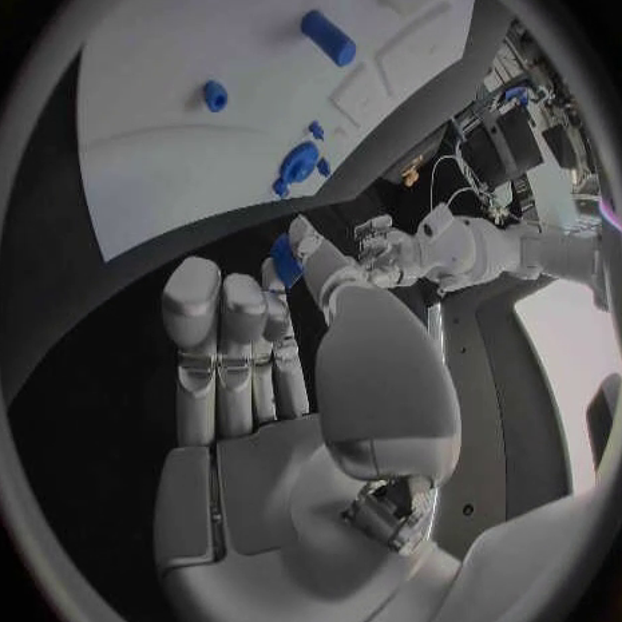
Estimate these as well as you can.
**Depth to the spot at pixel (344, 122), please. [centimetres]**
19.6 centimetres

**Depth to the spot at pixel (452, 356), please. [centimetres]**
184.8 centimetres

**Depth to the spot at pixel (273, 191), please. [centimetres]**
25.8 centimetres

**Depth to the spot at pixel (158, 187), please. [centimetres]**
10.5 centimetres

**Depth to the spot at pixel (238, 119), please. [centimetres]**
11.1 centimetres

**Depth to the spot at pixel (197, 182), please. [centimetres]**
13.7 centimetres

